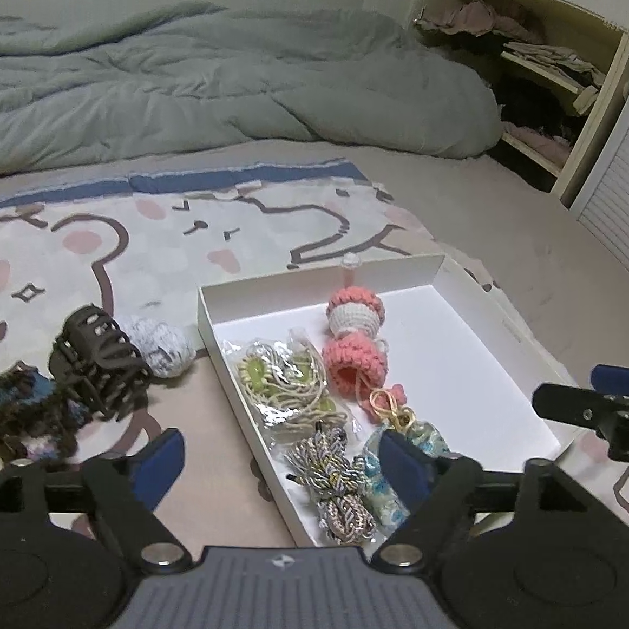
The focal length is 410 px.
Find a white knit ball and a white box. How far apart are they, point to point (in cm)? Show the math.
White knit ball: at (161, 345), depth ~ 30.8 cm
White box: at (493, 342), depth ~ 42.7 cm
Difference across the image ~ 34.0 cm
Depth difference = 42.7 - 30.8 = 11.9 cm
Total distance = sqrt(difference across the image**2 + depth difference**2) = sqrt(34.0**2 + 11.9**2) = 36.0 cm
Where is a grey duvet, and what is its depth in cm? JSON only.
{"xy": [153, 93], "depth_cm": 59.8}
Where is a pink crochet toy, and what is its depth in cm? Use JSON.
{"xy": [352, 348], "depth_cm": 32.2}
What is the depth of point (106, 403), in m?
0.278
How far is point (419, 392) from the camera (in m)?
0.371
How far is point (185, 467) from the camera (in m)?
0.279
